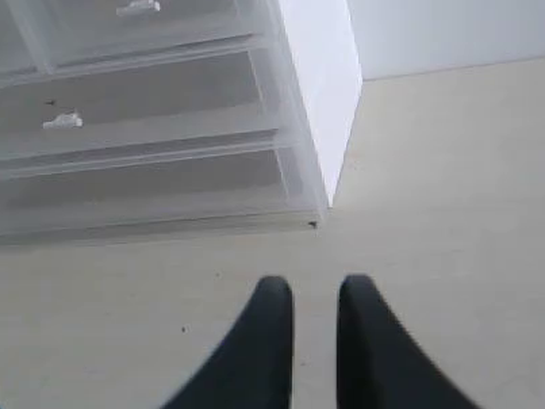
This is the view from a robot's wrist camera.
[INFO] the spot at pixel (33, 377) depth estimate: 432 mm
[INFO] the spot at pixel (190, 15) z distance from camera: 409 mm
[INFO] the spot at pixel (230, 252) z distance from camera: 483 mm
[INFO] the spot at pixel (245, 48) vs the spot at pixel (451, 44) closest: the spot at pixel (245, 48)
